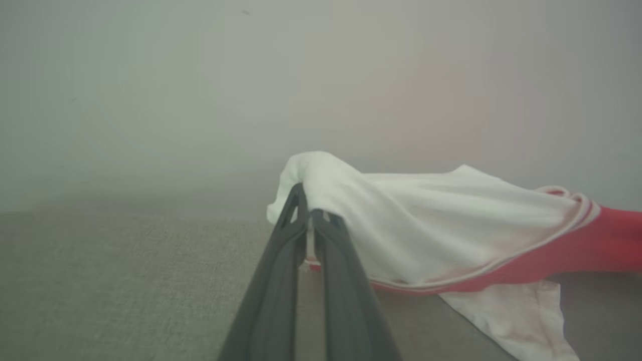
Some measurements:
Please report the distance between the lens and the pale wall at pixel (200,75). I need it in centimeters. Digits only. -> 30.8
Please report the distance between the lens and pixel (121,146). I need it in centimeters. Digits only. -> 35.5
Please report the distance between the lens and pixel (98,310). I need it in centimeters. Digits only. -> 15.3
